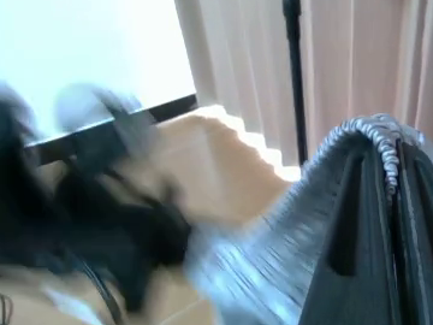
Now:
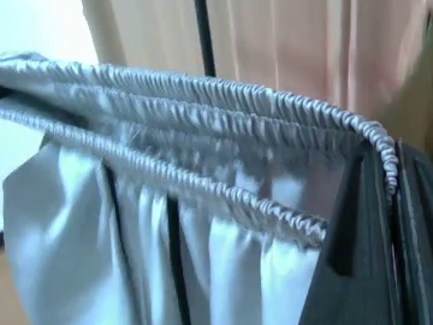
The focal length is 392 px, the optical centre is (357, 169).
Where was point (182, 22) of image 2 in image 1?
out of view
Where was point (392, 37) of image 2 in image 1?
out of view
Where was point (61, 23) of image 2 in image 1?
out of view
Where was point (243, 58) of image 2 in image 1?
out of view
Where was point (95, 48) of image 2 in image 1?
out of view
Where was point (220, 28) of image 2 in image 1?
out of view
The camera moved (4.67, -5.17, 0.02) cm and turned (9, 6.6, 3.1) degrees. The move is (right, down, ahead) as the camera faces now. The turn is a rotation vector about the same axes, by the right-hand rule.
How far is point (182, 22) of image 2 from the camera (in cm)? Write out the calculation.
Match in image 1: out of view, so can't triangulate
Depth by eye ≈ 82.8 cm
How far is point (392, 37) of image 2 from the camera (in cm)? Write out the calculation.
Match in image 1: out of view, so can't triangulate
Depth by eye ≈ 62.5 cm
